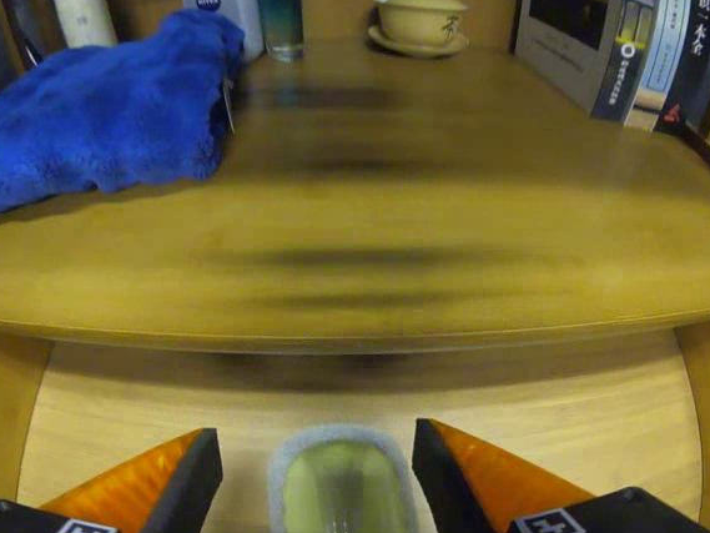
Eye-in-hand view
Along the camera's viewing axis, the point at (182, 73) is 15.7 cm out.
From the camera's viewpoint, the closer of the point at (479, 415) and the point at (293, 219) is the point at (293, 219).
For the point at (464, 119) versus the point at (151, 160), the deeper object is the point at (464, 119).
